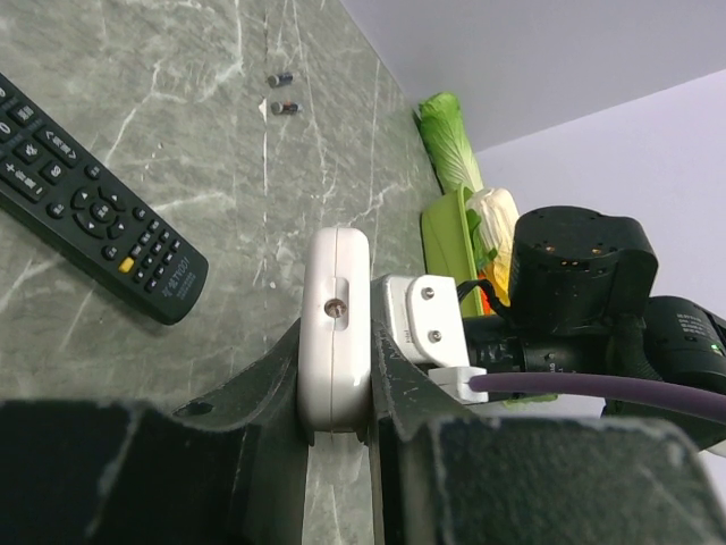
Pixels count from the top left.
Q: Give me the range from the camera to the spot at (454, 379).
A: 18.0cm.
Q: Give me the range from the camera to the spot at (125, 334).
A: 23.3cm.
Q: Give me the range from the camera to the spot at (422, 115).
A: 81.2cm.
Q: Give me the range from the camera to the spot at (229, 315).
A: 30.3cm.
